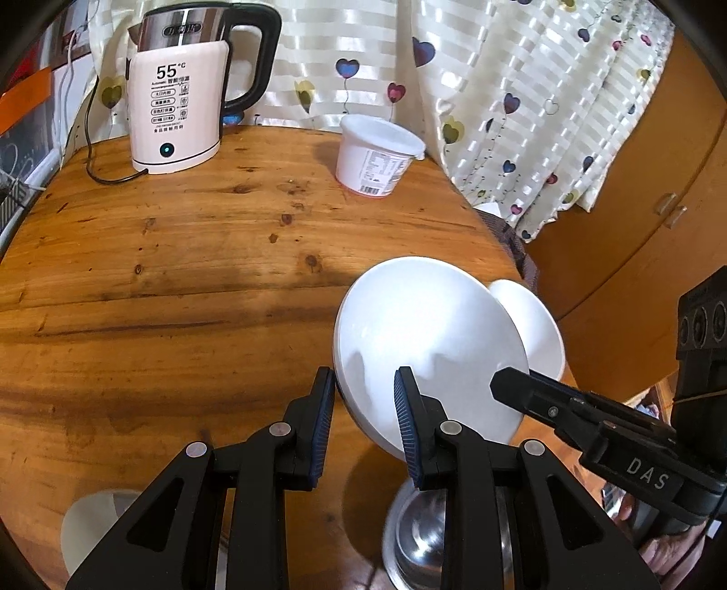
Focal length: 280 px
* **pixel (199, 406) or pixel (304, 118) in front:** Pixel (199, 406)
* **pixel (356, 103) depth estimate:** 47 centimetres
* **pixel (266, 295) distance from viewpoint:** 23 centimetres
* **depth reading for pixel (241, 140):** 37 centimetres
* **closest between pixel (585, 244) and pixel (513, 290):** Pixel (513, 290)
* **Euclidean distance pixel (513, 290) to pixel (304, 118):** 48 centimetres
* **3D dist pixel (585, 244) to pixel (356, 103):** 84 centimetres
